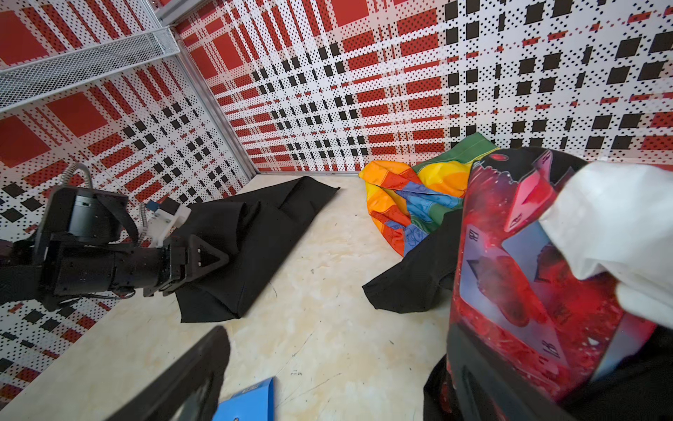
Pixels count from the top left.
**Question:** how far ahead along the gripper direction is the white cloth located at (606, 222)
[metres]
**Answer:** 0.069 metres

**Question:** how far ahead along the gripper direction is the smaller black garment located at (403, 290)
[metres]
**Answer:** 0.184 metres

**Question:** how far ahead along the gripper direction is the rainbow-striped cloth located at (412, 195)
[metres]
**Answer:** 0.349 metres

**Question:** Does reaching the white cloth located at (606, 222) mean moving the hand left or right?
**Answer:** right

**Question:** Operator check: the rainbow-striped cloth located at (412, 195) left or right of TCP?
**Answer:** right

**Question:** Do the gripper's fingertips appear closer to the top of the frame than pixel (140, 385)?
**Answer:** yes

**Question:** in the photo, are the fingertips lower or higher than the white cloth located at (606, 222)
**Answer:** lower

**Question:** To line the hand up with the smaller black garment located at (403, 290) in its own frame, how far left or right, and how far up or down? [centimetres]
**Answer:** 9.1 centimetres right, then 16.2 centimetres down

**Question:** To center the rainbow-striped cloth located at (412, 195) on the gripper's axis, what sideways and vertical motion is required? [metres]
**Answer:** 0.142 metres right, then 0.099 metres down

